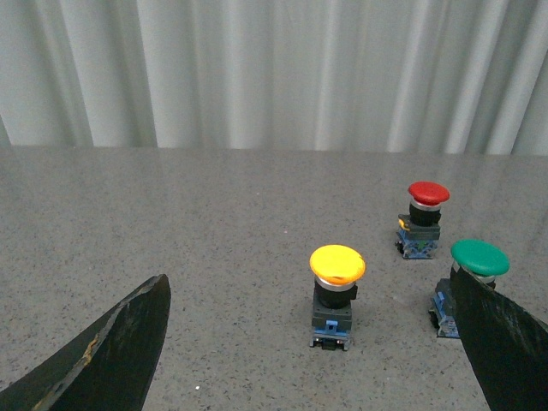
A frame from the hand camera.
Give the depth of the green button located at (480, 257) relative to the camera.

0.247 metres

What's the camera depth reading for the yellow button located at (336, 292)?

0.238 metres

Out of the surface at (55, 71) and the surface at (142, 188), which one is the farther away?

the surface at (55, 71)

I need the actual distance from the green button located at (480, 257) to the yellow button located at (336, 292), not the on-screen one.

0.110 metres

